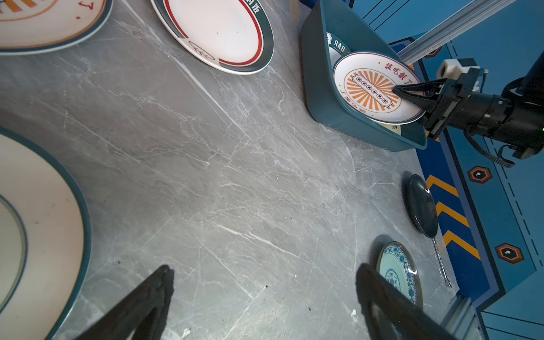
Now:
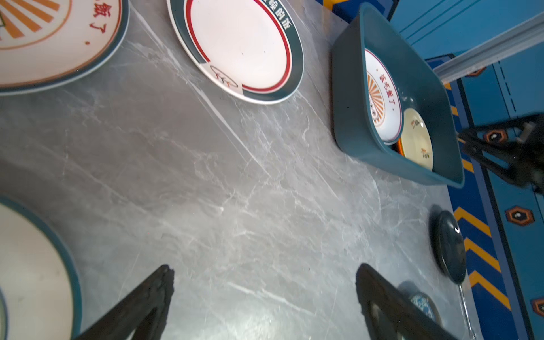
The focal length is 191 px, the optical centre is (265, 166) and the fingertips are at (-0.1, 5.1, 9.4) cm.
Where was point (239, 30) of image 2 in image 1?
[213, 13]
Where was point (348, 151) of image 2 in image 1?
[321, 120]
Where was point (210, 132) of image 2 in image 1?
[193, 98]
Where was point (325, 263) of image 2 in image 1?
[306, 214]
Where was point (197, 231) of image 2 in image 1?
[187, 181]
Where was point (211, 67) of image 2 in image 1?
[189, 42]
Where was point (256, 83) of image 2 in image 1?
[231, 58]
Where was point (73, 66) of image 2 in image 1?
[65, 35]
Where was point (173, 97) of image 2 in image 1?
[157, 68]
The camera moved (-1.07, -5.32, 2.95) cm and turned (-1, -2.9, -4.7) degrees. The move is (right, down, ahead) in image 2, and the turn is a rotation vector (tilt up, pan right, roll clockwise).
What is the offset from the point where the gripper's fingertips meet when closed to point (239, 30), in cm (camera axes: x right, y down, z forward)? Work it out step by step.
In image 1: (213, 13)
Lens distortion: small, but non-square pixels can throw off triangulation
Depth by eye: about 24.8 cm
Right of the camera: about -3.3 cm
Down from the camera: about -16.6 cm
Offset = (right, down, depth) - fingertips = (-3.3, -16.6, 24.8) - (-0.1, 5.1, 9.4) = (-3.2, -21.7, 15.4) cm
Would closing now pinch that exact spot? no
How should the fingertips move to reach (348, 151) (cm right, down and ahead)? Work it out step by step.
In image 1: (321, 120)
Lens distortion: small
Corrected for the turn = (321, 120) rotated by (1, 2.9, 4.7) degrees = (336, 121)
Shift in y = 121 - 151 = -30 px
Pixels from centre = 121 - 166 = -45 px
Depth = (focal length * move down - pixels from centre * move ahead) / shift = (191 * (-5.32) - (-45) * 2.95) / (-30) = (-1016.12 - (-132.75)) / (-30) = -883.37 / (-30) = 29.4 cm
Right of the camera = (x - centre x) * depth / focal length = (348 - 265) * 29.4 / 191 = 12.8 cm
Down from the camera = (y - centre y) * depth / focal length = (151 - 166) * 29.4 / 191 = -2.3 cm
Offset = (right, down, depth) - fingertips = (12.8, -2.3, 29.4) - (-0.1, 5.1, 9.4) = (12.9, -7.4, 20.0) cm
Would closing now pinch that exact spot? no
